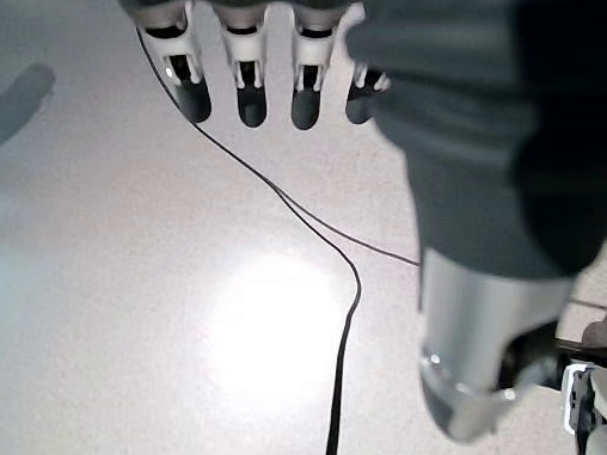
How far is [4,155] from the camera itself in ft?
2.79

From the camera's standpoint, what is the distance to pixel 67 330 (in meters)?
0.70

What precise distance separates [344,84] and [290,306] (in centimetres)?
41.4

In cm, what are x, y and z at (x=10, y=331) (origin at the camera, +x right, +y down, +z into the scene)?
(-61.5, 21.7, 72.5)

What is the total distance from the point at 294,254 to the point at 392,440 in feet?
1.03

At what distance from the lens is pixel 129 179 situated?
752 mm

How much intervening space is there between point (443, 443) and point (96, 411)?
0.59m

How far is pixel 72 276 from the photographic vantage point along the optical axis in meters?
0.72

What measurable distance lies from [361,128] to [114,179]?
0.52 metres

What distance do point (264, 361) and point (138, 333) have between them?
0.26 metres

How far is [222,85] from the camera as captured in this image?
30.46 inches

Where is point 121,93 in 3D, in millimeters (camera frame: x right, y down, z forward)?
(-408, -299, 814)

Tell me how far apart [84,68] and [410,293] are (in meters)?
0.88

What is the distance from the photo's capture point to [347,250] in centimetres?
61.7

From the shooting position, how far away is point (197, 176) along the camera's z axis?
71.8 centimetres

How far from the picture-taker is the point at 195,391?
0.61m

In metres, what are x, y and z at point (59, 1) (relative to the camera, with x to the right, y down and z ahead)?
(-0.626, -0.576, 0.935)

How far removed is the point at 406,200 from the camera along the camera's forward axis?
613 millimetres
